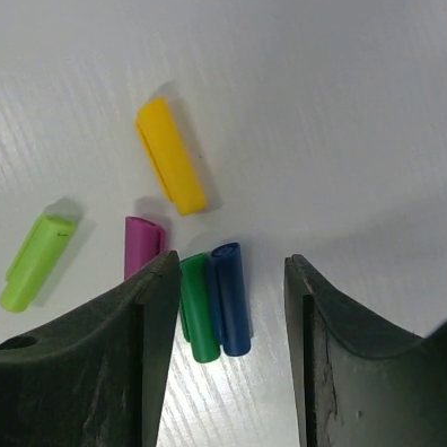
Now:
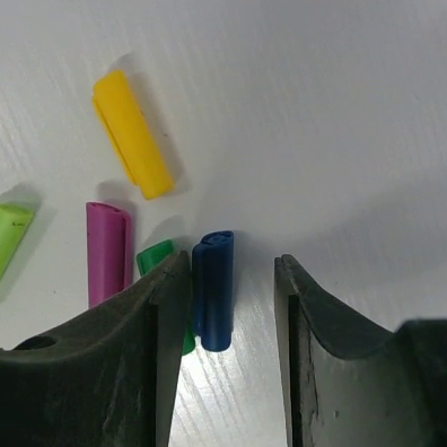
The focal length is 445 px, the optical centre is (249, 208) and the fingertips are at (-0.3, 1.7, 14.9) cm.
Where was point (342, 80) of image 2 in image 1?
[362, 108]
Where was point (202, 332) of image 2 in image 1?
[223, 340]
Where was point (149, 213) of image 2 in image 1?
[183, 228]
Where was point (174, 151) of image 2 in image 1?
[208, 172]
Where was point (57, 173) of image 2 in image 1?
[99, 188]
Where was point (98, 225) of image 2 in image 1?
[135, 237]
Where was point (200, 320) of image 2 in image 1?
[220, 328]
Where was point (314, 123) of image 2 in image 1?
[336, 147]
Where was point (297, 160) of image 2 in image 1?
[320, 181]
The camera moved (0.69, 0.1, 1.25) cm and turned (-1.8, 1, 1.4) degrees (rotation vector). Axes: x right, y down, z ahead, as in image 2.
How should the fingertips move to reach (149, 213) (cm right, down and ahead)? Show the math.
Match in image 1: (183, 228)
Lens distortion: small
With the camera's turn undone = (183, 228) rotated by (1.8, -1, -1.4) degrees = (175, 216)
Disparity in x = 175 - 149 = 26 px
Pixels from centre = 175 - 249 = -74 px
Depth = (focal length · move right - pixels from centre · move ahead) / disparity = (445 · 0.69 - (-74) · 1.25) / 26 = (307.05 - (-92.5)) / 26 = 399.55 / 26 = 15.4 cm
Right of the camera = (x - centre x) · depth / focal length = (149 - 249) · 15.4 / 445 = -3.5 cm
Down from the camera = (y - centre y) · depth / focal length = (213 - 208) · 15.4 / 445 = 0.2 cm
Offset = (right, down, depth) - fingertips = (-3.5, 0.2, 15.4) - (-0.3, 1.7, 14.9) = (-3.2, -1.5, 0.5) cm
Between the fingers? maybe
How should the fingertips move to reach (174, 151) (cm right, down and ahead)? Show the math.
Match in image 1: (208, 172)
Lens distortion: small
With the camera's turn undone = (208, 172) rotated by (1.8, -1, -1.4) degrees = (199, 159)
Disparity in x = 199 - 174 = 25 px
Pixels from centre = 199 - 249 = -50 px
Depth = (focal length · move right - pixels from centre · move ahead) / disparity = (445 · 0.69 - (-50) · 1.25) / 25 = (307.05 - (-62.5)) / 25 = 369.55 / 25 = 14.8 cm
Right of the camera = (x - centre x) · depth / focal length = (174 - 249) · 14.8 / 445 = -2.5 cm
Down from the camera = (y - centre y) · depth / focal length = (151 - 208) · 14.8 / 445 = -1.9 cm
Offset = (right, down, depth) - fingertips = (-2.5, -1.9, 14.8) - (-0.3, 1.7, 14.9) = (-2.2, -3.6, -0.1) cm
Between the fingers? no
